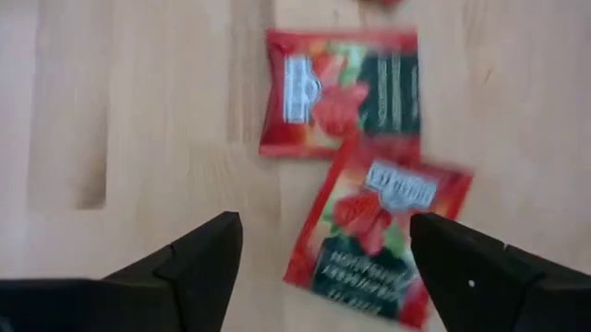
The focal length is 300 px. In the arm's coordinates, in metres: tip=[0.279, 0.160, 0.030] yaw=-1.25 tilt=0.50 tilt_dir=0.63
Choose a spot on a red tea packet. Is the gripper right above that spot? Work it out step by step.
Red tea packet: at (352, 262)
Where the gripper would land: (330, 214)
Error right in the image ≈ 0.010 m
Error up in the image ≈ -0.022 m
Image right, in the arm's axes = (cos(yaw), sin(yaw)) = (cos(-1.25), sin(-1.25)) = (0.315, -0.949)
Image up, in the arm's axes = (-sin(yaw), cos(yaw)) = (0.949, 0.315)
Move = error right * image right + error up * image up = 0.010 * (0.315, -0.949) + (-0.022) * (0.949, 0.315) = (-0.018, -0.016) m
Goal = tip + move = (0.279, 0.160) + (-0.018, -0.016) = (0.261, 0.144) m
Length of the move = sqrt((-0.018)^2 + (-0.016)^2) = 0.024 m
Lined up (within 0.02 m)? 0.024 >= 0.02, so no
